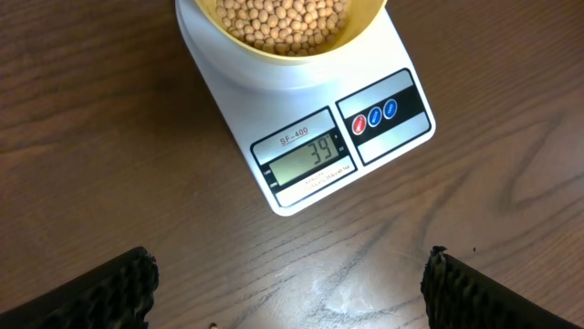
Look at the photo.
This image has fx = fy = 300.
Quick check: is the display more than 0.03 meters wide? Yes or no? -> No
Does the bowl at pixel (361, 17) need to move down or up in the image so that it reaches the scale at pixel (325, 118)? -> down
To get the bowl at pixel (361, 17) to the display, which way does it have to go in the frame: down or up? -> down
